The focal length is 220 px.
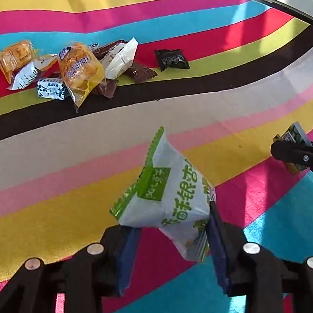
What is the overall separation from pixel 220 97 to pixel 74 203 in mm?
237

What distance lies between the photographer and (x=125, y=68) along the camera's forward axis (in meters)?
0.260

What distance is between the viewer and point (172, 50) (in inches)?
12.41

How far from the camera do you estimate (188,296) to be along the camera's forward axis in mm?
110

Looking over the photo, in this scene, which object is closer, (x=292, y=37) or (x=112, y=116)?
(x=112, y=116)

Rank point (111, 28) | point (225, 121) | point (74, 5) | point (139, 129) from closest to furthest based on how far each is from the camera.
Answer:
point (139, 129) < point (225, 121) < point (74, 5) < point (111, 28)

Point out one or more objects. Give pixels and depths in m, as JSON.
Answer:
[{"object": "white-and-green snack packet", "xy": [167, 195], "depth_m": 0.100}, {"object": "striped cloth", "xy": [1, 170], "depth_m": 0.147}]

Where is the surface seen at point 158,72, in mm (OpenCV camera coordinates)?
(2, -129, 312)

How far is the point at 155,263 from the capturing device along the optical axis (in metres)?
0.123

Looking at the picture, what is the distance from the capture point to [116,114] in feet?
0.722

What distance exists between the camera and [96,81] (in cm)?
20.8

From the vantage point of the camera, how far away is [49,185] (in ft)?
0.487

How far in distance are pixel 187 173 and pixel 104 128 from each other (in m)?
0.118

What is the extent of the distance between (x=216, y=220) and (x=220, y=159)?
110 millimetres

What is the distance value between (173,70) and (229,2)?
0.985 ft

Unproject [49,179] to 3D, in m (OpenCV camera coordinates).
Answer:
(-0.083, 0.018, 0.152)

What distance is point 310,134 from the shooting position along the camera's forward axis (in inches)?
10.77

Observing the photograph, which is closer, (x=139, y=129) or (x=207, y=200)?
(x=207, y=200)
